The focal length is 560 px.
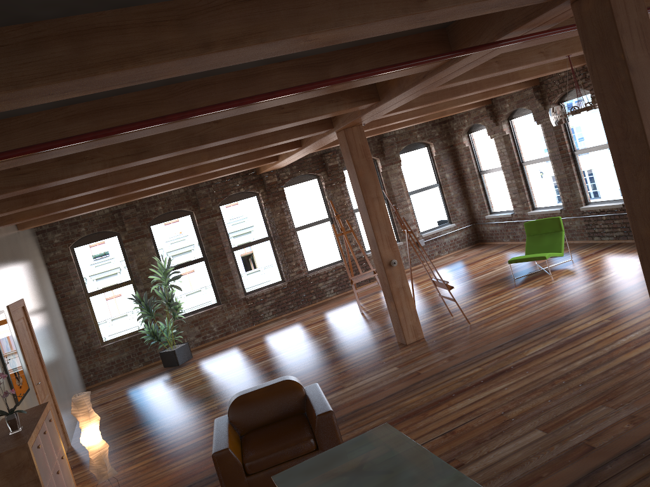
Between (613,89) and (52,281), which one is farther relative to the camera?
(52,281)

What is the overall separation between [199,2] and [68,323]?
9.68 metres

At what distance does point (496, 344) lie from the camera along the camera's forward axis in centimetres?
678

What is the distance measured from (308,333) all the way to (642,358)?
5.81 m

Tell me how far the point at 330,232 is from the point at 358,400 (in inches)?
263

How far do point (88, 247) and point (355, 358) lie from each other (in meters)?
6.20

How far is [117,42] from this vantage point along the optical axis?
8.10 ft

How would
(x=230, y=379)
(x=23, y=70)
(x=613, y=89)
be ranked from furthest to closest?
(x=230, y=379) > (x=613, y=89) > (x=23, y=70)

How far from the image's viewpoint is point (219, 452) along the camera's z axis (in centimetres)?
460

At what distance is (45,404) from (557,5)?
210 inches

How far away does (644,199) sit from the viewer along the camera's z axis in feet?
11.8

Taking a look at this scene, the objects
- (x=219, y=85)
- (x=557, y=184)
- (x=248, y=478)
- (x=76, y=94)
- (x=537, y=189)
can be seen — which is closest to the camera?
(x=76, y=94)

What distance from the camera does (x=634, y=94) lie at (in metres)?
3.46

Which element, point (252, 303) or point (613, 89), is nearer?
point (613, 89)

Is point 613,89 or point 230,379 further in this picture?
point 230,379

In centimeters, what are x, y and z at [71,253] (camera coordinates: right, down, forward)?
(-490, 69, 1087)

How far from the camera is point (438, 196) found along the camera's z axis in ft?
45.0

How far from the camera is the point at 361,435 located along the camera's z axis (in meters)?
4.12

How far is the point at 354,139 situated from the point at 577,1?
418cm

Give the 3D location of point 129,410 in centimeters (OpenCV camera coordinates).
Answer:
(-296, 293, 852)

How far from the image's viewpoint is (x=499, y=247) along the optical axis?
12.7 metres

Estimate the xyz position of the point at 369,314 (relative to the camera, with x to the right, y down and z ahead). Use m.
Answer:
(0.80, 1.74, 10.09)

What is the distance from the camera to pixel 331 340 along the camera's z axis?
29.8 ft
